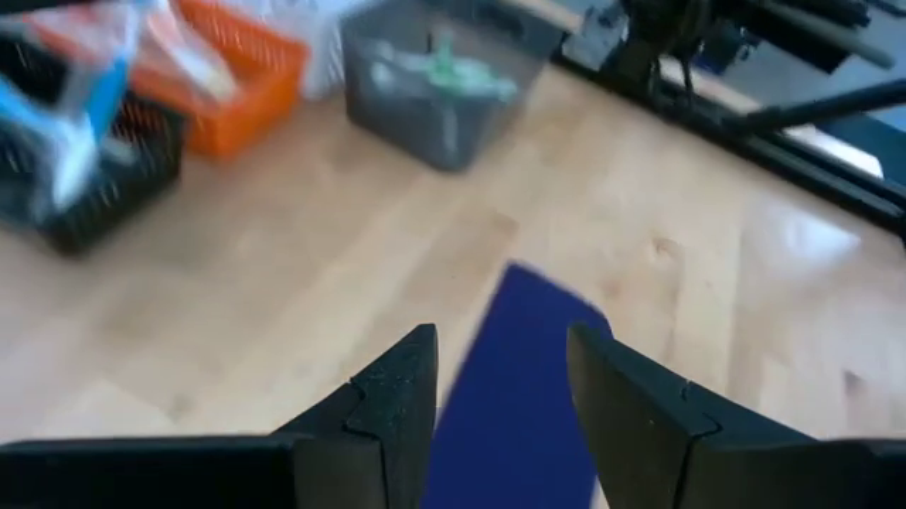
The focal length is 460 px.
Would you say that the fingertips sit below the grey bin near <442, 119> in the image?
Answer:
Yes.
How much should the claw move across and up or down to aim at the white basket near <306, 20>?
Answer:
Left 12.5 centimeters, then up 10.8 centimeters.
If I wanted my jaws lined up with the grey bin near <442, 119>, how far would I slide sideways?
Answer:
Left 2.2 centimeters.
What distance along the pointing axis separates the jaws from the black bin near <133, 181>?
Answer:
16.9 centimeters.
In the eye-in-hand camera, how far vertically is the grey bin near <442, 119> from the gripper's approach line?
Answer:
Up 3.6 centimeters.
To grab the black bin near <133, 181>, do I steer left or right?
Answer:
Left.
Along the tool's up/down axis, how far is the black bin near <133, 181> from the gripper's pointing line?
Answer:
Up 0.7 centimeters.
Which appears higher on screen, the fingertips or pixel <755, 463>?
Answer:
The fingertips.
